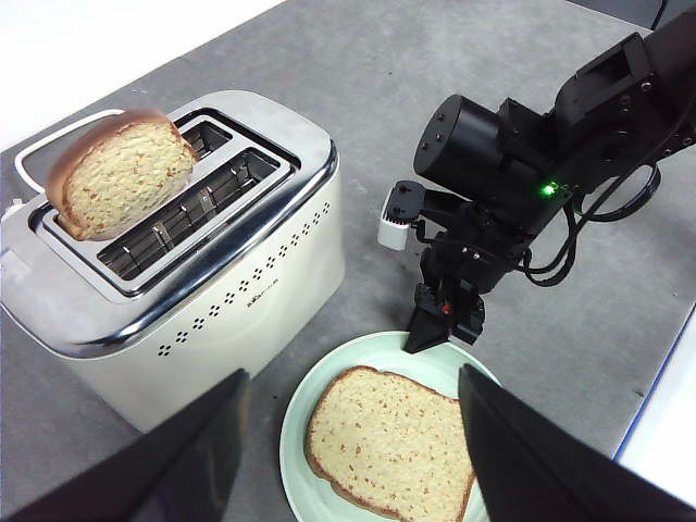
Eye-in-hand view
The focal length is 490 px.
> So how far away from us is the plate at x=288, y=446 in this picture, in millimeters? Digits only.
427
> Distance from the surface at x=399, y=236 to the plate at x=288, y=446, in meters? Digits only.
0.205
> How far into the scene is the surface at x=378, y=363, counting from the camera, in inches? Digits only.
18.4
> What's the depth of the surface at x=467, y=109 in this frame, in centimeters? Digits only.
32.7
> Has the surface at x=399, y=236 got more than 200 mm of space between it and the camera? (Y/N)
Y
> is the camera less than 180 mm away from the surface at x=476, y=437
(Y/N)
Y
